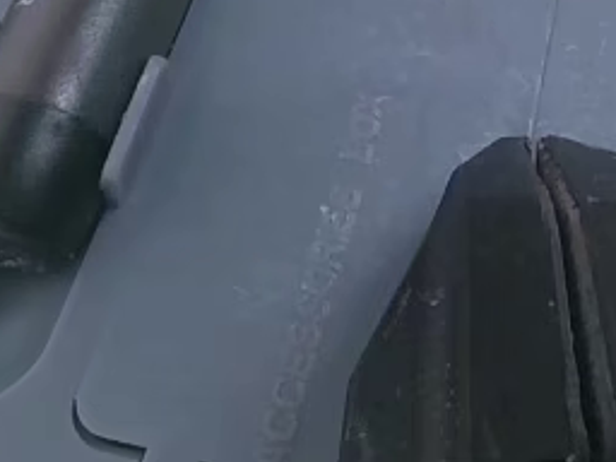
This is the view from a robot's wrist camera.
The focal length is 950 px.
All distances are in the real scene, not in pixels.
The spot at pixel (268,220) and the spot at pixel (292,400) sit about 0.018 metres from each other.
The estimated depth of the spot at pixel (237,415) from the camera is 0.092 metres.
In this image, the depth of the spot at pixel (585,73) is roughly 0.108 metres.
The scene depth at the spot at pixel (569,345) is 0.062 metres.
